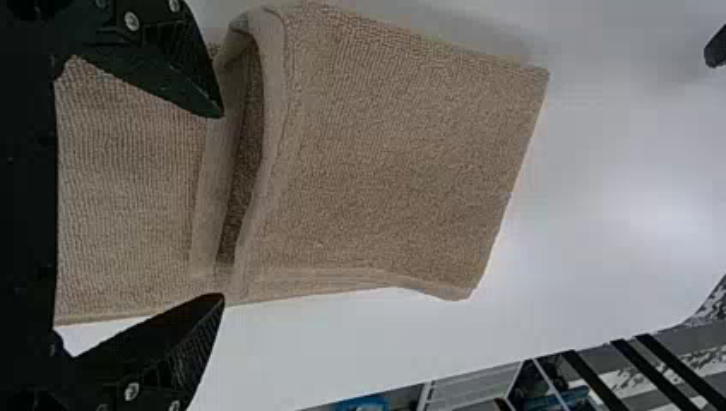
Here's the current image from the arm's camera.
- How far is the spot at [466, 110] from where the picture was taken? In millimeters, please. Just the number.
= 222
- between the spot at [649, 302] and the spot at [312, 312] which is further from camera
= spot at [649, 302]
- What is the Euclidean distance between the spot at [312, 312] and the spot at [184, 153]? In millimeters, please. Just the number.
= 157
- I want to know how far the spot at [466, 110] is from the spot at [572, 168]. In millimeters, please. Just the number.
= 131
